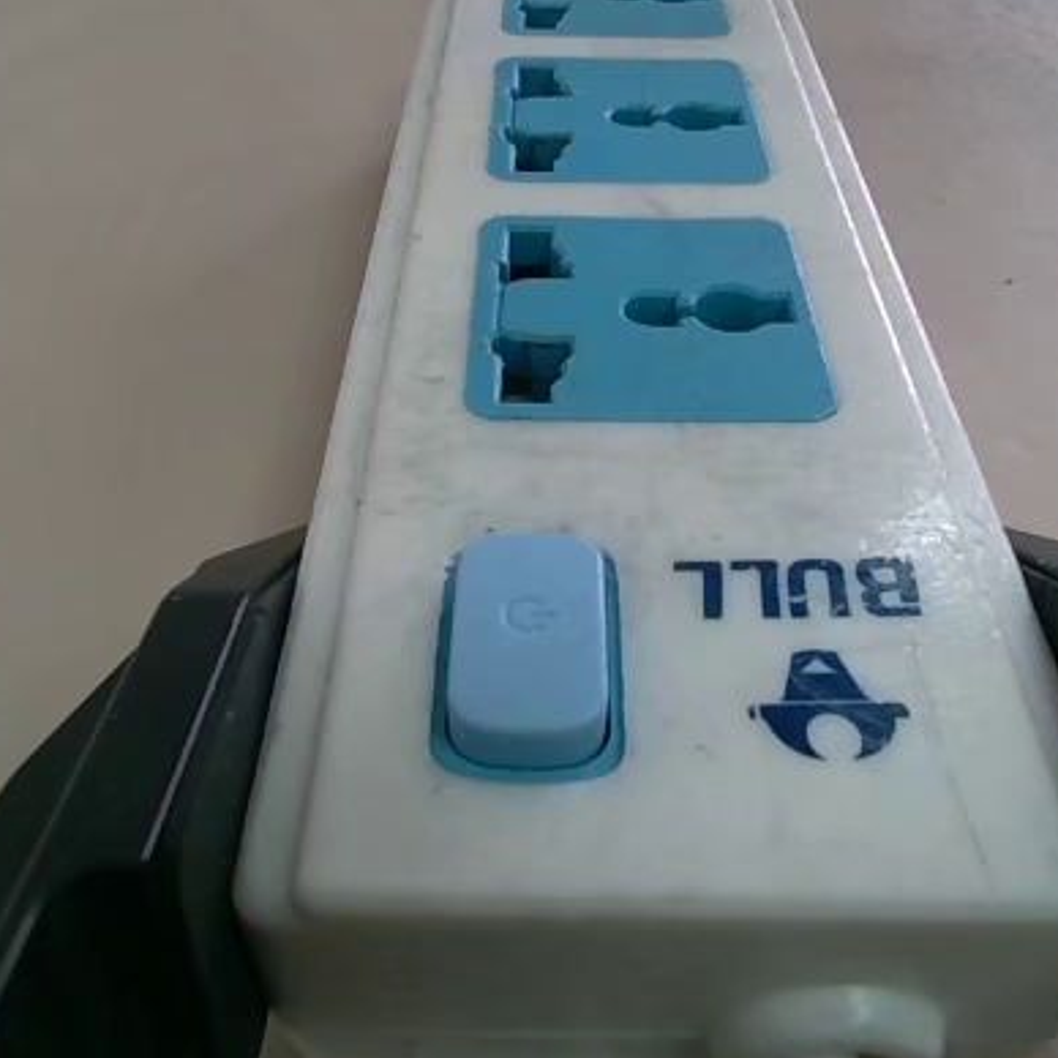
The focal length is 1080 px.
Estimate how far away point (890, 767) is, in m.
0.070
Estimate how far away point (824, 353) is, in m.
0.101
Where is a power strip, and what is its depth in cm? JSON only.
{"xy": [674, 770], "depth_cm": 7.0}
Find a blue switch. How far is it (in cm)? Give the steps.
Pixel: (527, 669)
Edge pixels: (440, 657), (617, 657)
Span in the image = 617 - 440 = 177 px
True span ≈ 1.2 cm
Distance from the camera = focal length · true span / span in the image = 1080 · 1.2 / 177 = 7.3 cm
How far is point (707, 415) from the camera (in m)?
0.094
